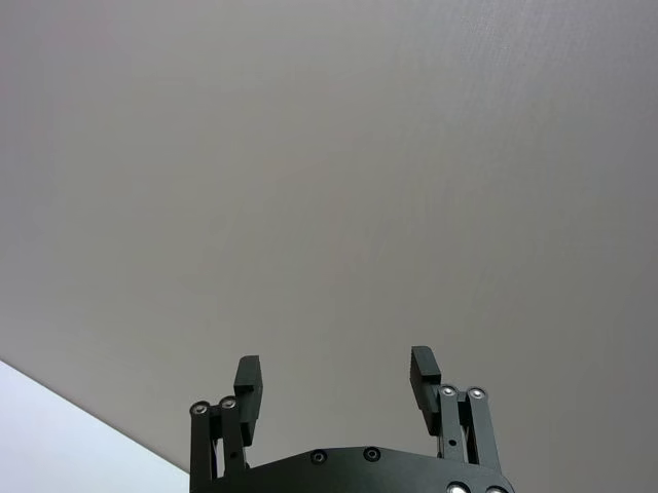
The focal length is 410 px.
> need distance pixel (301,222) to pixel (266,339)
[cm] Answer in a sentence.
Taking depth into account, pixel (301,222) and pixel (266,339) are 9.6 cm apart.
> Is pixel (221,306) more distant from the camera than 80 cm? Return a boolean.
False
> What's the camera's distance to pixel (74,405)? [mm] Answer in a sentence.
In camera coordinates, pixel (74,405) has a depth of 362 mm.
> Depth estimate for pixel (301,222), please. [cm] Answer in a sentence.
Along the camera's viewing axis, pixel (301,222) is 30.9 cm out.
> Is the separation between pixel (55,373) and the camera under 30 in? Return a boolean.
True
